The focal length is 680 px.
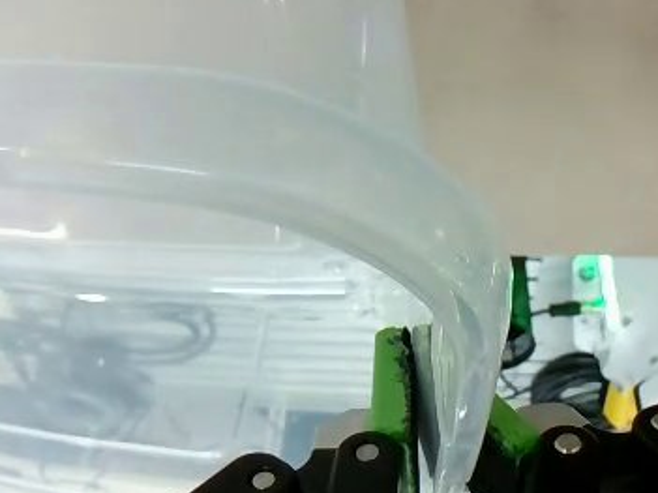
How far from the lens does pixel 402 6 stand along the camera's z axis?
272 millimetres

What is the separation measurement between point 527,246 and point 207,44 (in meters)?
0.212

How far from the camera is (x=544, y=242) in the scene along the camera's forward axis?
376 millimetres

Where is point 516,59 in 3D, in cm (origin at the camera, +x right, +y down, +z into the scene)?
(8.2, -8.3, 28.6)

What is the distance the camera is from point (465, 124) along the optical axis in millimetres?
318

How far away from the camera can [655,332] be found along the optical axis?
476 mm

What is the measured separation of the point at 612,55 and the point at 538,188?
8.9cm

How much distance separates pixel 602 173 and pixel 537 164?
0.036 meters

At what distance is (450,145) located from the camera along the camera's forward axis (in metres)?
0.329

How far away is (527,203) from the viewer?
353 millimetres

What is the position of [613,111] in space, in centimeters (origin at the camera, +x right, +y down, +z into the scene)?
(13.5, -6.4, 30.0)

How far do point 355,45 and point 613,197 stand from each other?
0.543 ft

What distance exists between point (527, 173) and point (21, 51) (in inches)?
10.32

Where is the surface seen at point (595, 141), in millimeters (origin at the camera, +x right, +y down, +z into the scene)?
(131, -52, 316)

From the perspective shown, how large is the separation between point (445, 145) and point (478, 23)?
0.071 metres

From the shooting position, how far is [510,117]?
311 millimetres

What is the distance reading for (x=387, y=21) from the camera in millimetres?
277

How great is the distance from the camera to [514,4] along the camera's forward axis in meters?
0.264
